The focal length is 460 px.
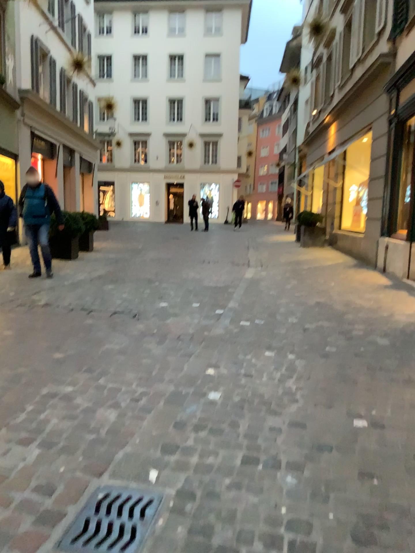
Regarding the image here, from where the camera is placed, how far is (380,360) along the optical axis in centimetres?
392

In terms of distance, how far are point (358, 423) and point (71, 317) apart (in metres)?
3.28

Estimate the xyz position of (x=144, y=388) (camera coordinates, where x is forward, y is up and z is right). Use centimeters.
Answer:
(319, -83, -43)

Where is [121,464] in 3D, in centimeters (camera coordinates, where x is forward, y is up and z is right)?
(226, -96, -42)

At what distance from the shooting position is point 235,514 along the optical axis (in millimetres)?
1921

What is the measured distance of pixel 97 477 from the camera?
2145 millimetres

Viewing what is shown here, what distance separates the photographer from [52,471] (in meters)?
2.19

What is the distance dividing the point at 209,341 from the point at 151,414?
5.18 feet

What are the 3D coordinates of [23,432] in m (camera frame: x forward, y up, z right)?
(2.56, -0.90, -1.02)

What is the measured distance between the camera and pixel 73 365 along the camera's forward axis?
11.9 ft

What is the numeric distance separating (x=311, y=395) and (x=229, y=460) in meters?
1.03

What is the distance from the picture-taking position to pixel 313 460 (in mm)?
2344

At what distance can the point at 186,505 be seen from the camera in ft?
6.48

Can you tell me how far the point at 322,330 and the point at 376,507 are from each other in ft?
9.38

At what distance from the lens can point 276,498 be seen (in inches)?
79.8

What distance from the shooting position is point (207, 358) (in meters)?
3.85
